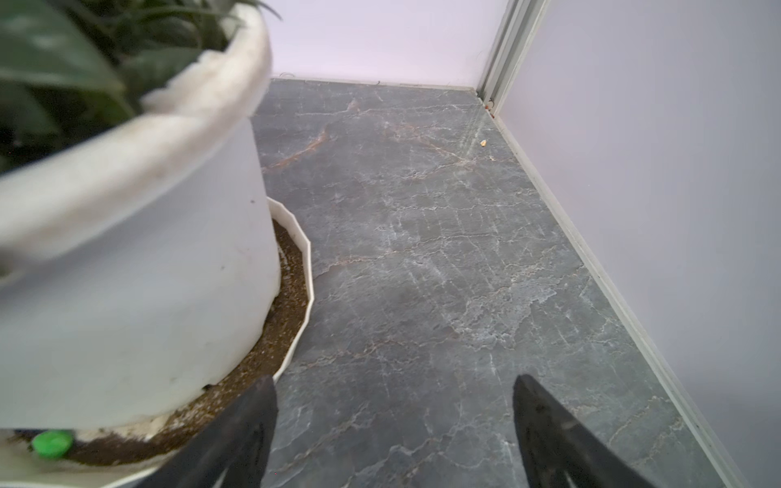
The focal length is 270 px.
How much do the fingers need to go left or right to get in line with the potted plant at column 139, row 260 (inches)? Left 2.7 inches.
